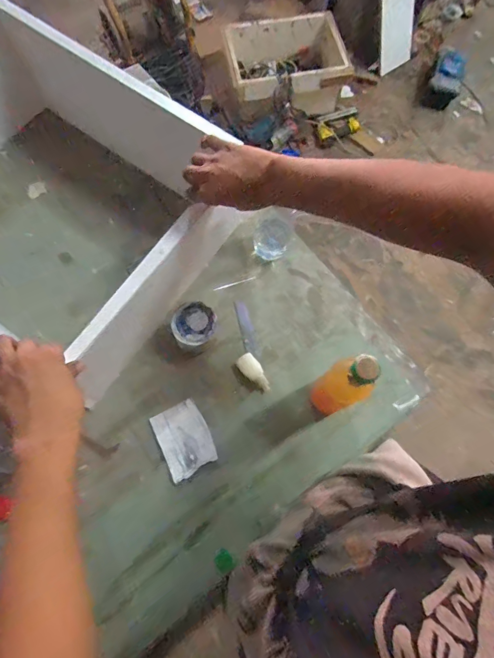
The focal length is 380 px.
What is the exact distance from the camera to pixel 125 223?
2.394 ft

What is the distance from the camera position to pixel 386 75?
1889mm

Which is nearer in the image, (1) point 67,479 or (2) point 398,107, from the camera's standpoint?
(1) point 67,479

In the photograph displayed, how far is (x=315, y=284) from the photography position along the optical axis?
0.697 m

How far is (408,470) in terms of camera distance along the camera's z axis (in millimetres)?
509

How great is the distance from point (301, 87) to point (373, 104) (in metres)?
0.433

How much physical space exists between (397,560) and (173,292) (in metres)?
0.489

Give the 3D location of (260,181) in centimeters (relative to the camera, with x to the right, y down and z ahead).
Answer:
(1.6, -17.6, 45.6)

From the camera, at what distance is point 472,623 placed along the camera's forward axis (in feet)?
0.663

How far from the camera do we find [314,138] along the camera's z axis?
179.1 cm

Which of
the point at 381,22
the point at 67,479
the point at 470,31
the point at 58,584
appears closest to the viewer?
the point at 58,584

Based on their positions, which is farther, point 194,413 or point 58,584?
point 194,413

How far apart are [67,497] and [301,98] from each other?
1.865 meters

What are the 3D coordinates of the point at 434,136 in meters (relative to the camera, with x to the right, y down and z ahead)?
(0.951, -0.977, 1.940)

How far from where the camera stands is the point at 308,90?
170.8 cm

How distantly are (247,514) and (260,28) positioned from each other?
2058 millimetres

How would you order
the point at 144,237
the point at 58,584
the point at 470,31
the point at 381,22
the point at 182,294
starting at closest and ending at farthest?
1. the point at 58,584
2. the point at 182,294
3. the point at 144,237
4. the point at 381,22
5. the point at 470,31

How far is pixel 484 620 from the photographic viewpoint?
199 millimetres

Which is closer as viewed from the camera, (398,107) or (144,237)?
(144,237)

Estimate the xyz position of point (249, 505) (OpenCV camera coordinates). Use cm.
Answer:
(0.4, 26.0, 56.6)

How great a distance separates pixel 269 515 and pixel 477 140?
7.356ft

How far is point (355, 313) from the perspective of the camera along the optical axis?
68.2cm

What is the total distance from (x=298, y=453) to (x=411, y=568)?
13.29 inches
